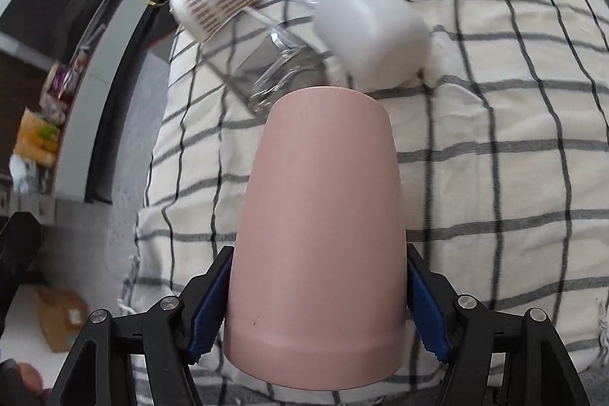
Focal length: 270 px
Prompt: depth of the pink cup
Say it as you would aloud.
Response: Eighty-one millimetres.

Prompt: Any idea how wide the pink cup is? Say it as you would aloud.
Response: Sixty-five millimetres.

